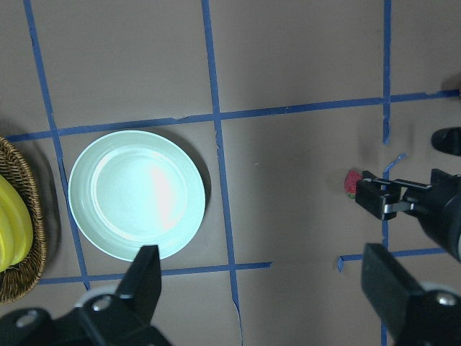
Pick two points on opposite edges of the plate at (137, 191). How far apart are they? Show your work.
Actual size ≈ 19.5 cm
Edge pixels: (69, 199), (204, 190)
Size in the image = √((204 - 69)² + (199 - 190)²) = 135 px
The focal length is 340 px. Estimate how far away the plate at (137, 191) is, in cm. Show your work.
Depth = focal length · actual size / size in the image = 340 · 19.5 / 135 = 49.1 cm
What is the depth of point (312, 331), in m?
0.554
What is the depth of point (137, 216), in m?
0.507
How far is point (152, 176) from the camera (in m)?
0.494
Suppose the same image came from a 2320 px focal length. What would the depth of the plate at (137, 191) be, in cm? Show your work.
Depth = focal length · actual size / size in the image = 2320 · 19.5 / 135 = 335.1 cm
